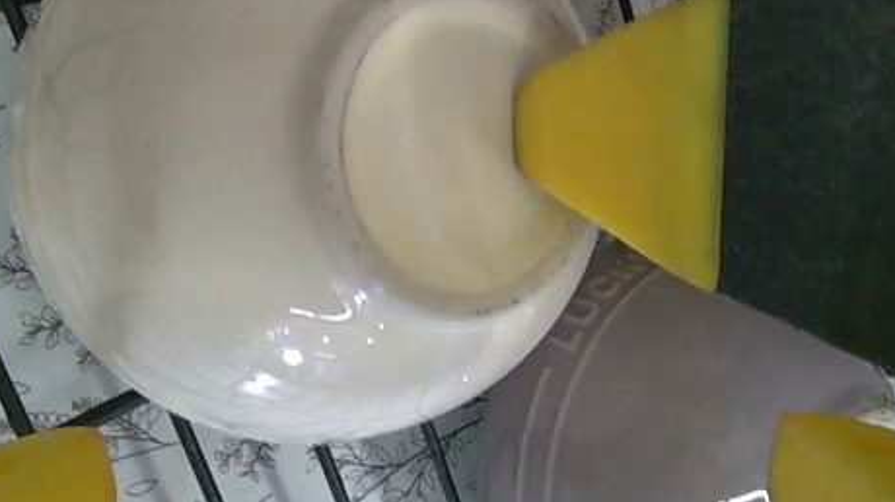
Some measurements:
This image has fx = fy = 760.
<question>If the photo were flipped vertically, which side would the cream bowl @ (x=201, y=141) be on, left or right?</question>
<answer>left</answer>
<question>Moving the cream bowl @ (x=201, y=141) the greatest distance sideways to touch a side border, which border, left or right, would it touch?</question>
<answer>right</answer>
